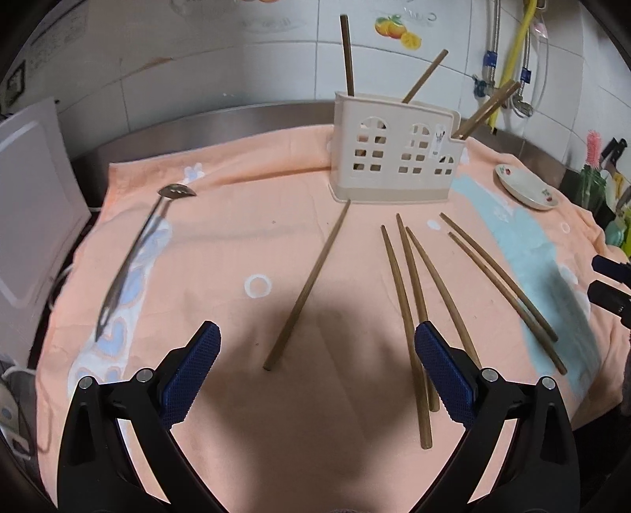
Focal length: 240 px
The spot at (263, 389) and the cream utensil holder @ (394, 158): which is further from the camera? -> The cream utensil holder @ (394, 158)
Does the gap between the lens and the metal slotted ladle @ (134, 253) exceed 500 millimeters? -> No
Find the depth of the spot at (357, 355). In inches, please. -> About 6.8 inches
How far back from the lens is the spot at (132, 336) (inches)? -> About 6.4 inches
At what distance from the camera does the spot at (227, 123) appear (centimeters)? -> About 31.9 centimeters
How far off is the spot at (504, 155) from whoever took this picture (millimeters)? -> About 453 millimeters
